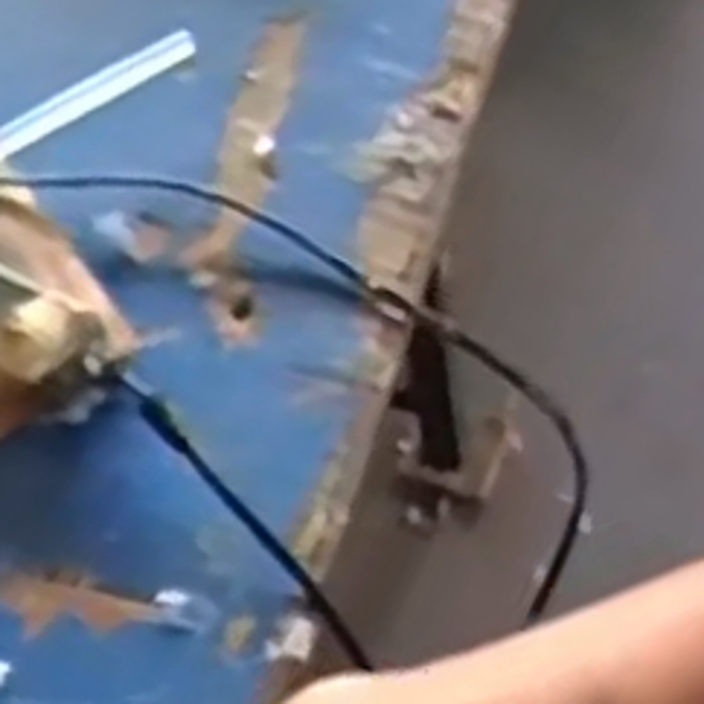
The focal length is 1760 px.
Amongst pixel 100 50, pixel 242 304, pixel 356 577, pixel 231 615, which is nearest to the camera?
pixel 231 615

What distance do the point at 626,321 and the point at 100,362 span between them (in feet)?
2.604

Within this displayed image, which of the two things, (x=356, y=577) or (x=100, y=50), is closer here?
(x=100, y=50)

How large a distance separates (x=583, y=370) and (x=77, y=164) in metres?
0.714

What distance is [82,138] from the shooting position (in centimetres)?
61.2

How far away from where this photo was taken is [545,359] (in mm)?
1256

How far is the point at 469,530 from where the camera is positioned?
1257mm

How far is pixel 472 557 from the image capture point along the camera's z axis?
1255mm

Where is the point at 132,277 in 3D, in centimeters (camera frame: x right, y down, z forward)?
(-7.2, -2.4, 57.3)

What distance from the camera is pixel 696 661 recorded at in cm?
38.2

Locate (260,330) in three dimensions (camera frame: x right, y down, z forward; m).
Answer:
(-0.029, -0.007, 0.562)

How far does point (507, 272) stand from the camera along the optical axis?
1.241 metres

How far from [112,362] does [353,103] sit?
0.136 m

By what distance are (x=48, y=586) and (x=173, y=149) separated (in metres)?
0.169

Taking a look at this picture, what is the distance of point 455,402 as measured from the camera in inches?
49.90

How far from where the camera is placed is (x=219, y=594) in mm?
510

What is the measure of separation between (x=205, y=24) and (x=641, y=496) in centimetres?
71.2

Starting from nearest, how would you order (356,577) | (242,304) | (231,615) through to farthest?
(231,615), (242,304), (356,577)

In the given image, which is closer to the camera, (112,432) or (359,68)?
(112,432)

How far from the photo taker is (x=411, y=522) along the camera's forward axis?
1.256m

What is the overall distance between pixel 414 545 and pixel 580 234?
25.3cm

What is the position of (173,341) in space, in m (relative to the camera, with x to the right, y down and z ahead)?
(-0.057, -0.003, 0.560)
